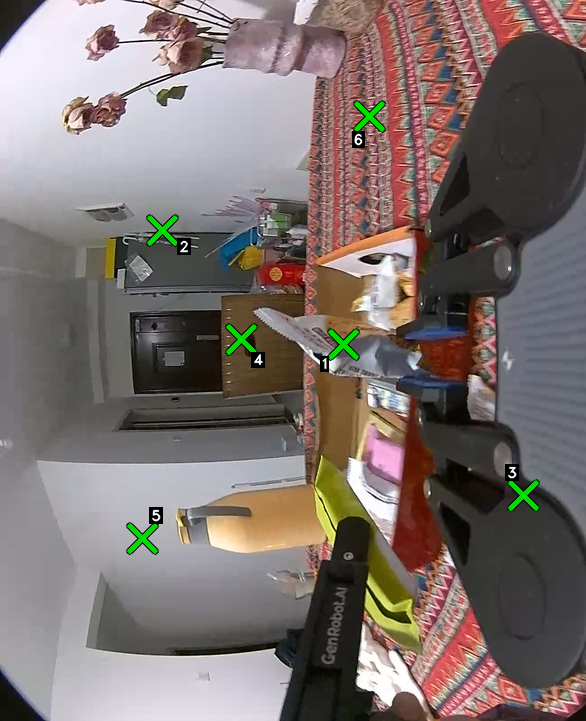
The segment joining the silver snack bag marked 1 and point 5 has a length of 337.8 cm.
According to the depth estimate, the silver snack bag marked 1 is 12.2 cm from the camera.
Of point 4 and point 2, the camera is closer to point 4.
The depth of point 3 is 4.7 cm.
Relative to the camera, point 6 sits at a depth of 40.4 cm.
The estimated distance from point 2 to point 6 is 275.9 cm.
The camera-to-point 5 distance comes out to 248.2 cm.
